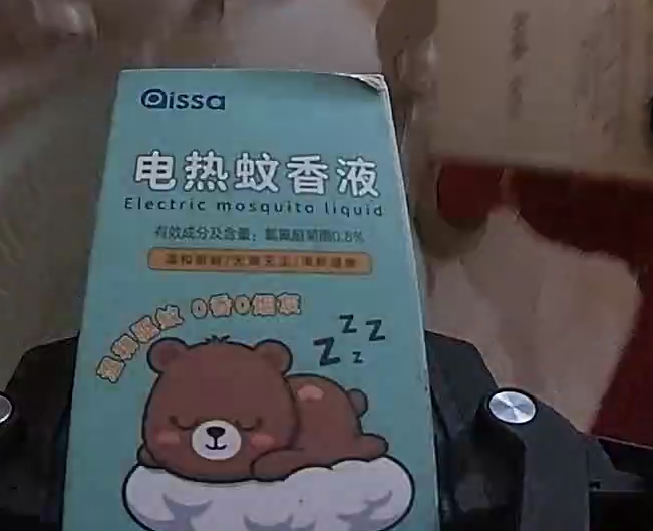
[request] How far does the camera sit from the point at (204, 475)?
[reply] About 7.3 cm
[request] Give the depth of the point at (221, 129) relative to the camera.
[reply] About 9.8 cm
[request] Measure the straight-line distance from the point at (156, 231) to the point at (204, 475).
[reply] About 3.6 cm
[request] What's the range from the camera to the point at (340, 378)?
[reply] About 8.2 cm
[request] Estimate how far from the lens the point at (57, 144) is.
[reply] About 29.9 cm
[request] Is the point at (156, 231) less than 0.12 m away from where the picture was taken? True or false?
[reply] True
